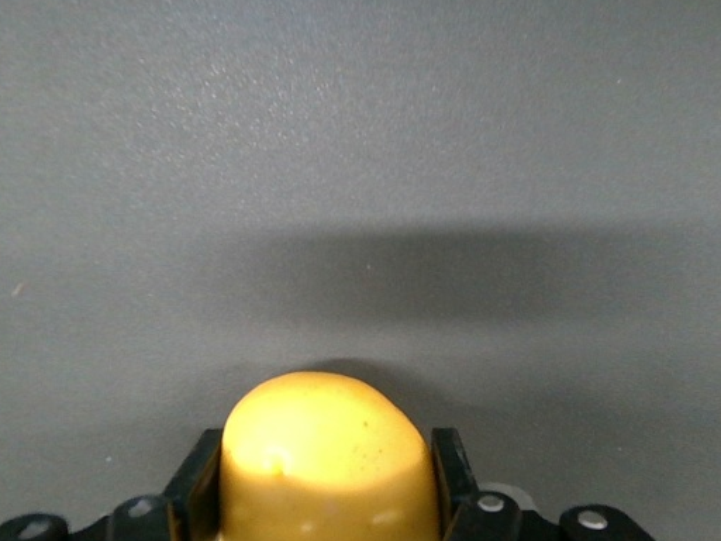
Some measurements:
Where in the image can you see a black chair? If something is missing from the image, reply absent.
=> absent
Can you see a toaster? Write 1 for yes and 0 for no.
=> 0
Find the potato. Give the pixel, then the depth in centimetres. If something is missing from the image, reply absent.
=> 321,485, 13 centimetres
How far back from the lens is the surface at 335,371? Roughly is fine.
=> 17 centimetres
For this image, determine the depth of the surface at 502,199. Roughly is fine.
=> 16 centimetres
